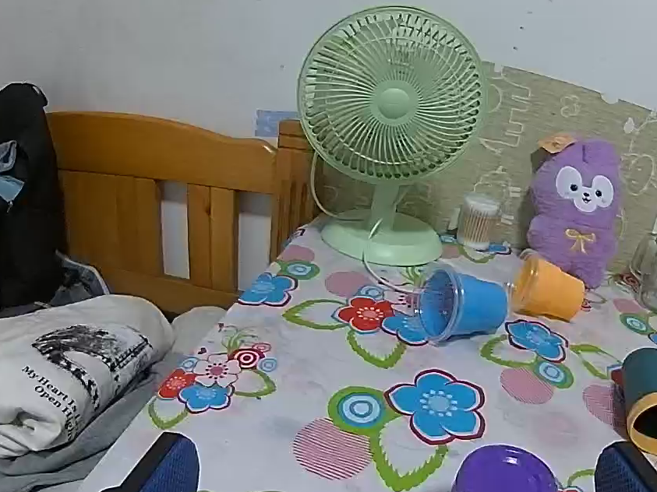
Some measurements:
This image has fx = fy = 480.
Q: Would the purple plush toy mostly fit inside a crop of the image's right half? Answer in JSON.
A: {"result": "yes"}
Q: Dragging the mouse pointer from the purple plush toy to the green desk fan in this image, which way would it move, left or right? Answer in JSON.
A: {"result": "left"}
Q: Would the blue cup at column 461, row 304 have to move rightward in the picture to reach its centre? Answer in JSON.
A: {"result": "no"}
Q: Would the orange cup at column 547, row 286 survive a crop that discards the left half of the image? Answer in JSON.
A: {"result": "yes"}
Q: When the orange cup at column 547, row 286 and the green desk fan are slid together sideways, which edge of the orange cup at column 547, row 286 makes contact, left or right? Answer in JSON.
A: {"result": "left"}
